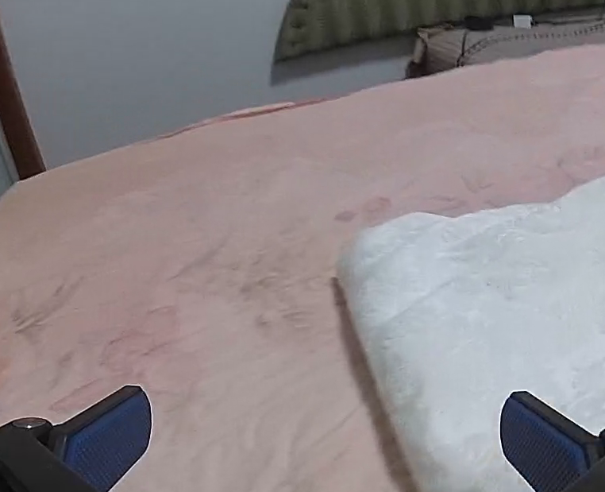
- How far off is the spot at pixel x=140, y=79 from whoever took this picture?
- 153.2 cm
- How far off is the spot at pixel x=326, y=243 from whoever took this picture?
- 40.8 cm
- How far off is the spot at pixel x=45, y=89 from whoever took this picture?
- 151.4 cm
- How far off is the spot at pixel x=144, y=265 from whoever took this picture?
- 43.4 cm
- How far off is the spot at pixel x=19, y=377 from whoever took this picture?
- 32.6 cm
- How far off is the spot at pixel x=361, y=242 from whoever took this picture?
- 34.1 cm
